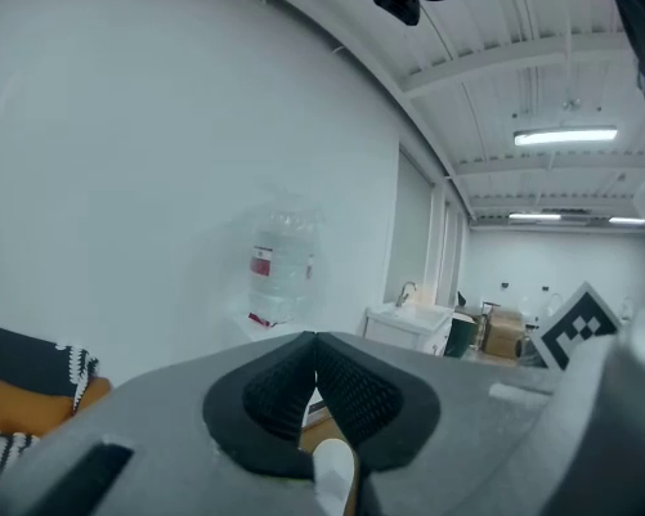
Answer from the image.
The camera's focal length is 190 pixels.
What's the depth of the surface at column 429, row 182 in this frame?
Its depth is about 2.902 m.
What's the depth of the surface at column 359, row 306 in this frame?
Its depth is about 1.464 m.
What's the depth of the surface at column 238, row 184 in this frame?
Its depth is about 0.779 m.
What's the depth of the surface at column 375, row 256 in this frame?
Its depth is about 1.549 m.
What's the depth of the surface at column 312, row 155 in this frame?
Its depth is about 1.022 m.
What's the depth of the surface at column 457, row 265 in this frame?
Its depth is about 4.091 m.
